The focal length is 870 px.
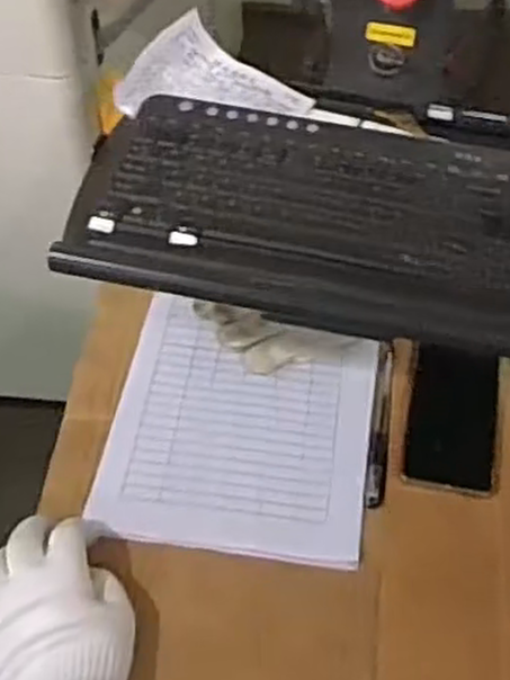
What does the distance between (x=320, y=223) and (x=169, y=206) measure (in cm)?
10.6

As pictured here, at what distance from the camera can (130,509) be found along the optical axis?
70.5 centimetres

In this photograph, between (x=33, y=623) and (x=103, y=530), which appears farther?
(x=103, y=530)

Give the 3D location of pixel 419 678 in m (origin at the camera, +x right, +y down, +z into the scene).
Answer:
(0.118, 0.237, 0.638)

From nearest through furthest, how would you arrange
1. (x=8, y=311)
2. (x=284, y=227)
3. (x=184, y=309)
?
(x=284, y=227)
(x=184, y=309)
(x=8, y=311)

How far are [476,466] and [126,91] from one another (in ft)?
1.357

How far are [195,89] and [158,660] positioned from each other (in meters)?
0.427

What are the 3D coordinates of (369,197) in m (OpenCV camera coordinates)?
(0.082, -0.102, 0.609)

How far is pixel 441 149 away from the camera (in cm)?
64.0

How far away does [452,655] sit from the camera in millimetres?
644

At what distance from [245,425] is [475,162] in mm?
292

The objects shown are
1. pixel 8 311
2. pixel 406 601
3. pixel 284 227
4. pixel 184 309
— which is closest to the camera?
pixel 284 227

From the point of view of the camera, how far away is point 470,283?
0.577 m

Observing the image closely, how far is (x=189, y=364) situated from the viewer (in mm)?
776

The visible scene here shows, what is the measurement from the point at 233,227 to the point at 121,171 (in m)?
0.101

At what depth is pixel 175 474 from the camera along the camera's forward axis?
72.4 centimetres

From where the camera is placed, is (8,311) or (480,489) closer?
(480,489)

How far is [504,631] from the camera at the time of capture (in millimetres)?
645

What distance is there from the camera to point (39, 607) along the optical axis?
0.629 m

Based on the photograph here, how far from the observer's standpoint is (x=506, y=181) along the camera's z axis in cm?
61.5

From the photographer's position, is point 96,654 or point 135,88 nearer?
point 96,654

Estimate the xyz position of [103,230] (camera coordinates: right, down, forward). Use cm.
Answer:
(-10.4, -7.7, 60.6)

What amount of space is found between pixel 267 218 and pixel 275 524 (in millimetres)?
245
